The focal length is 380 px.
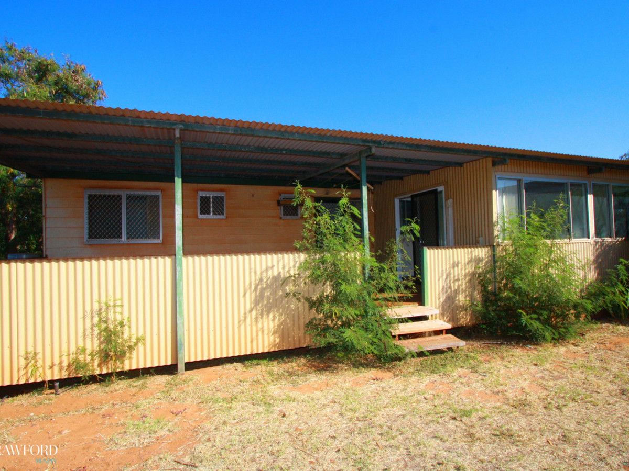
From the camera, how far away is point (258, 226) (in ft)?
27.4

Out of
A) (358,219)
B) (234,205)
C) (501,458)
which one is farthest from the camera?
(358,219)

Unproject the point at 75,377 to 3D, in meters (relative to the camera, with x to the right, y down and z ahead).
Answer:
(-2.93, 1.75, 4.62)

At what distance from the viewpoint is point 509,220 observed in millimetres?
6441

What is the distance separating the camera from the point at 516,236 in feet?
20.7

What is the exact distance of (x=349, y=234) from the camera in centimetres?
511

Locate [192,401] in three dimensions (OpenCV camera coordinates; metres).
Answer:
(-1.28, 1.74, 3.96)

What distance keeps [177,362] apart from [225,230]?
3659 mm

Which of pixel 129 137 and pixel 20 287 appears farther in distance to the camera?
pixel 129 137

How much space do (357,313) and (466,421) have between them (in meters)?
1.88

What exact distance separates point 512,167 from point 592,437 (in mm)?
5275

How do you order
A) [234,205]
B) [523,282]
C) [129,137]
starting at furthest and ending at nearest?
[234,205], [523,282], [129,137]

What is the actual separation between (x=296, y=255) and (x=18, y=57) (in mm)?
16159

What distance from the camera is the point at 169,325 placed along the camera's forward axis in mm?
4801

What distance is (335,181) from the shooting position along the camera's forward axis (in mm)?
9031

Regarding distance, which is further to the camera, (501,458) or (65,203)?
(65,203)

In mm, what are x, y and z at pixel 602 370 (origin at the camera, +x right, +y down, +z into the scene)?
(3574, 1681, 4680)

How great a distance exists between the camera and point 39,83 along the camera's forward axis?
14.6 m

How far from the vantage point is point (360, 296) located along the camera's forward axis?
16.7ft

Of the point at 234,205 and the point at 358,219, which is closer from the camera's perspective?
the point at 234,205

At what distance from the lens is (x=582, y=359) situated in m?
5.14

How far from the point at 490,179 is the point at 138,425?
21.3ft

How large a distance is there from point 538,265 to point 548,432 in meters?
3.60
